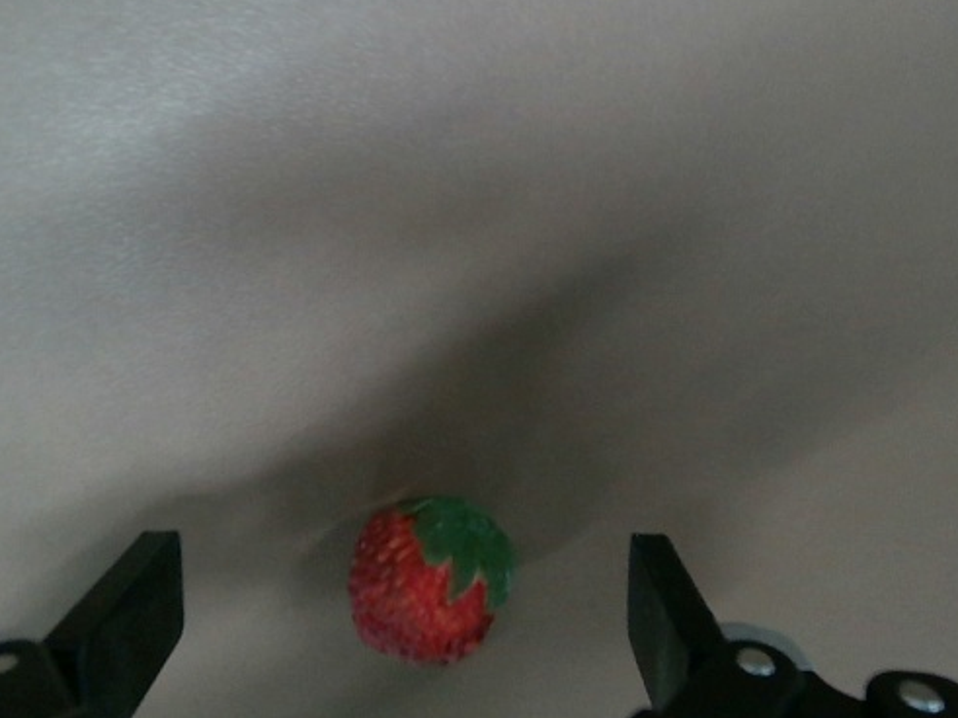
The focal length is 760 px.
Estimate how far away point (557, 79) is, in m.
0.159
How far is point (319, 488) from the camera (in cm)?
16.4
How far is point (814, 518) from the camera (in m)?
0.184
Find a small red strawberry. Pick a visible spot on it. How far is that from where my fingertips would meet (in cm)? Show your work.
Where the fingertips would meet: pixel (407, 550), depth ≈ 16.4 cm
Small red strawberry: pixel (434, 562), depth ≈ 14.8 cm
Forward = object depth - fingertip depth = 14.8 - 16.4 = -1.6 cm
Right of the fingertips ≈ 0.6 cm
Down from the fingertips ≈ -0.3 cm
Distance = √(forward² + right² + down²) = √((-1.6)² + 0.6² + (-0.3)²) = 1.7 cm
